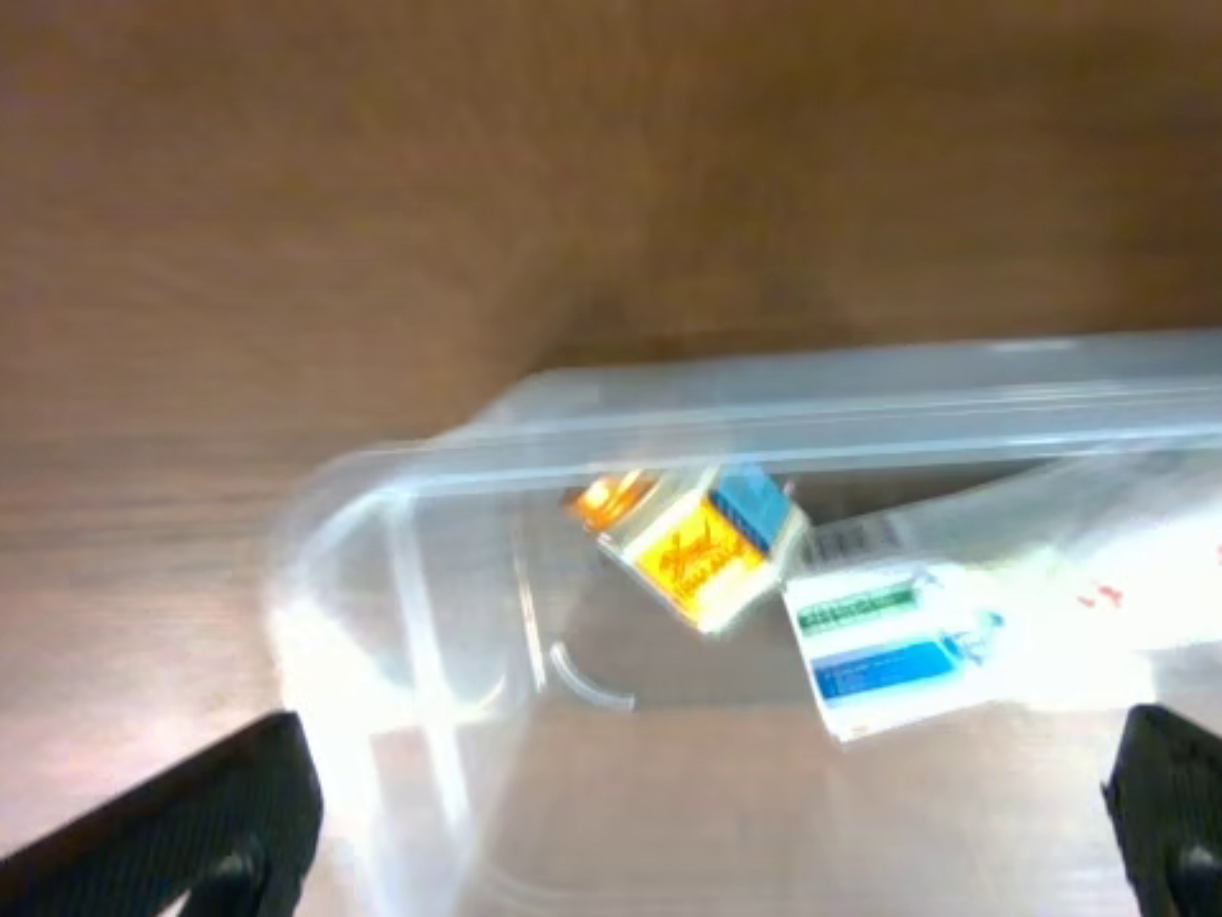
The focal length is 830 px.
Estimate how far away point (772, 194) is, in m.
0.21
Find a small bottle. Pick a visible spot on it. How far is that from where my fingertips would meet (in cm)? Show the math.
Where the fingertips would meet: at (715, 753), depth ≈ 9.5 cm
Small bottle: at (701, 526), depth ≈ 18.4 cm
Ahead = object depth - fingertip depth = 18.4 - 9.5 = 8.9 cm
Right of the fingertips ≈ -0.4 cm
Down from the fingertips ≈ -1.9 cm
Distance = √(ahead² + right² + down²) = √(8.9² + (-0.4)² + (-1.9)²) = 9.1 cm
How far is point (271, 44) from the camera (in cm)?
19.8
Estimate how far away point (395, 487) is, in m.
0.23
